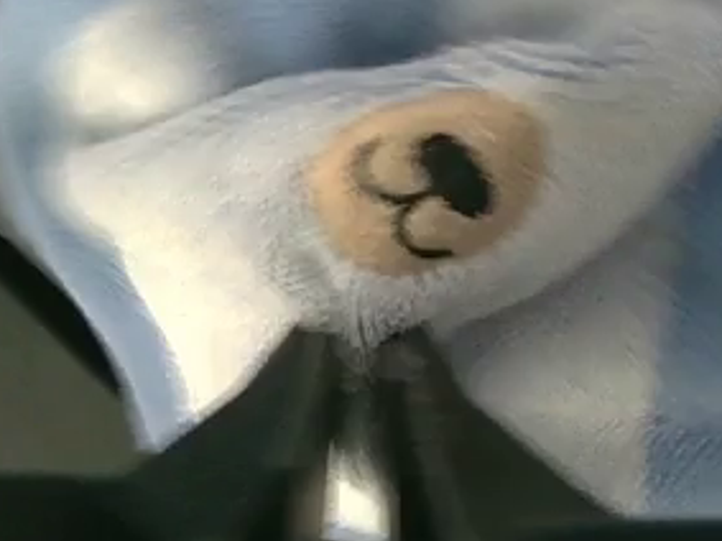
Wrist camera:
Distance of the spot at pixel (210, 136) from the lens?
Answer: About 15.4 cm.
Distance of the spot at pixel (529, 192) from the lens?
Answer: About 13.0 cm.
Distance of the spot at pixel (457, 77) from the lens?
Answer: About 13.4 cm.
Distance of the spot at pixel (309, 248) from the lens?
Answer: About 13.9 cm.
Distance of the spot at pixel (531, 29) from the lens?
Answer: About 14.1 cm.
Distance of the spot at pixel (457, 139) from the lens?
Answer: About 12.9 cm.
